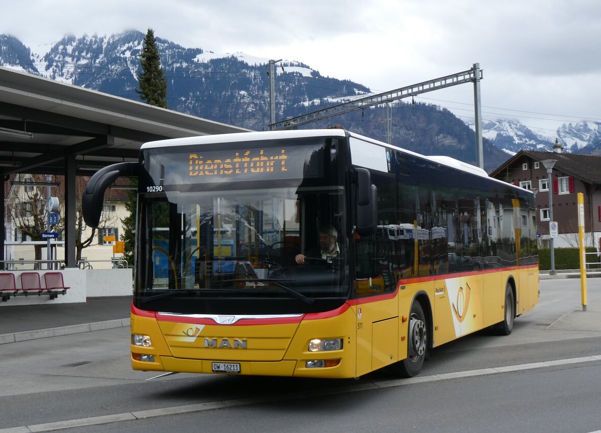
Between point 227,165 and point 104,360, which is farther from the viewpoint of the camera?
point 104,360

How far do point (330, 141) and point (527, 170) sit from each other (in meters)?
68.9

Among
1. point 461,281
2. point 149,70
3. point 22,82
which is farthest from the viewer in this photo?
point 149,70

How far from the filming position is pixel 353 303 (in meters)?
7.77

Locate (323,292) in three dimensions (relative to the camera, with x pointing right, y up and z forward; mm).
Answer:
(221, -744, 7625)

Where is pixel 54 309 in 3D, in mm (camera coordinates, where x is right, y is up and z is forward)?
(-6596, -2498, 20959)

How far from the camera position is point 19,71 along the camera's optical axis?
53.9 feet

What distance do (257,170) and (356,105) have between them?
84.3 ft

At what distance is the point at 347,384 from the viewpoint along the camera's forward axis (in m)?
9.30

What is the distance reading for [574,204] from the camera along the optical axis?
226ft

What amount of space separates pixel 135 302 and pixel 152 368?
72 centimetres

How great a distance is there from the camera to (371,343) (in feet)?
27.0

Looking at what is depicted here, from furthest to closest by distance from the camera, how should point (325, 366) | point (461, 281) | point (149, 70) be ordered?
1. point (149, 70)
2. point (461, 281)
3. point (325, 366)

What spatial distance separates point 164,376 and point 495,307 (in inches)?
240

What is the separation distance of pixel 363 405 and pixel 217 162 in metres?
2.92

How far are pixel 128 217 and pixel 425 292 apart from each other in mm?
34805

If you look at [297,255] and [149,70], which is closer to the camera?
[297,255]

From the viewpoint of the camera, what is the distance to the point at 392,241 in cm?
898

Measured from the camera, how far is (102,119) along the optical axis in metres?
20.5

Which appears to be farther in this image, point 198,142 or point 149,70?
point 149,70

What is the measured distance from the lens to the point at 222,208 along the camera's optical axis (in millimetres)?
7967

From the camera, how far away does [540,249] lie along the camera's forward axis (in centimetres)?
5576

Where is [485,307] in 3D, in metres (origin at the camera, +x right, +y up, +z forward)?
(3.05, -1.49, 12.86)
